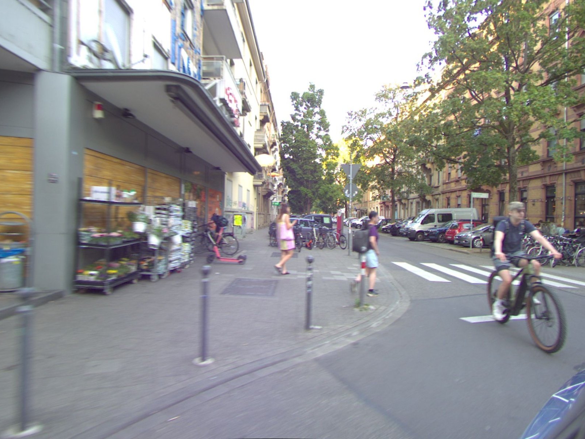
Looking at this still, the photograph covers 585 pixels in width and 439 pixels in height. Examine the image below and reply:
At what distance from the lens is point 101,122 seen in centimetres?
668

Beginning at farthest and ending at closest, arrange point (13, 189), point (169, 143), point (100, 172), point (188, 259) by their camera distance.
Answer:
point (169, 143) > point (188, 259) > point (100, 172) > point (13, 189)

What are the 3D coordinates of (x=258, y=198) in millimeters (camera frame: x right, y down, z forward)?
(-3342, -1989, 35008)

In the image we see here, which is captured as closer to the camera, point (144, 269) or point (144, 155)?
point (144, 269)

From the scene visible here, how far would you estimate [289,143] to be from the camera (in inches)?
1169

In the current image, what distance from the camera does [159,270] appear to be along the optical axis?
7310 mm

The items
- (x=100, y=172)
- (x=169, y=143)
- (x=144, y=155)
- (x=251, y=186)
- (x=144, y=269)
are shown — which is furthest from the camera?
(x=251, y=186)

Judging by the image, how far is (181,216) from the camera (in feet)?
30.8

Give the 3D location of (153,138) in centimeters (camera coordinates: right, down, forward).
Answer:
(-360, -201, 917)

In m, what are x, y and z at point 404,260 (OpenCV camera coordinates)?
(3.98, 1.39, 13.23)

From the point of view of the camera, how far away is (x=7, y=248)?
5.12m

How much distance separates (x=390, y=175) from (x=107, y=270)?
1414 inches

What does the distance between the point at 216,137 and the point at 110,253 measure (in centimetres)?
394

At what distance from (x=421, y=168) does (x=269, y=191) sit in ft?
57.0

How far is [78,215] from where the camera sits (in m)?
5.87

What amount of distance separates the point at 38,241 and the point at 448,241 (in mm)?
24052

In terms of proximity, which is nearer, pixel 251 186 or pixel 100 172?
pixel 100 172

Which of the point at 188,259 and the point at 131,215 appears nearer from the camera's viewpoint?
the point at 131,215

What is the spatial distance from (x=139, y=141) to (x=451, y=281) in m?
8.04

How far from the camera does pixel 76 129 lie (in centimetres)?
581

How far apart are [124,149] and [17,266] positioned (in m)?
3.24

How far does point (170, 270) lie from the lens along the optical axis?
8.49 m

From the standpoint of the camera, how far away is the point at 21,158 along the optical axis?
551 centimetres
